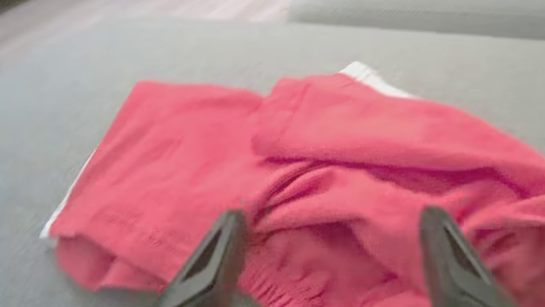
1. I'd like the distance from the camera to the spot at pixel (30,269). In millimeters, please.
264 millimeters.
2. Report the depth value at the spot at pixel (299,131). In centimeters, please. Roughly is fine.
Close to 20 centimeters.
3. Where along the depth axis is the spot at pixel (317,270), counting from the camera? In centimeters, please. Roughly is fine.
Its depth is about 19 centimeters.
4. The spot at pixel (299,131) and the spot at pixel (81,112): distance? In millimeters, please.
approx 262 millimeters
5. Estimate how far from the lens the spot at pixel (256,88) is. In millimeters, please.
Depth: 362 millimeters.
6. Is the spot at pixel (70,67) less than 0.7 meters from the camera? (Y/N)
Y.
